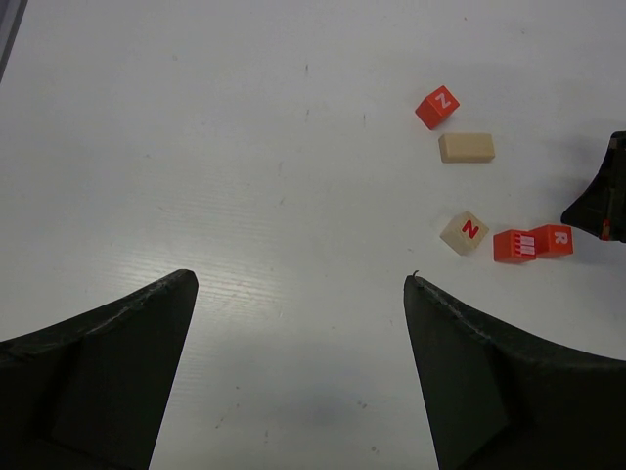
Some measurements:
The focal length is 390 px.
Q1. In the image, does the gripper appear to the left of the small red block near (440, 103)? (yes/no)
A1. Yes.

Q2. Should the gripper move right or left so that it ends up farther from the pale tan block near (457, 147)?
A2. Left.

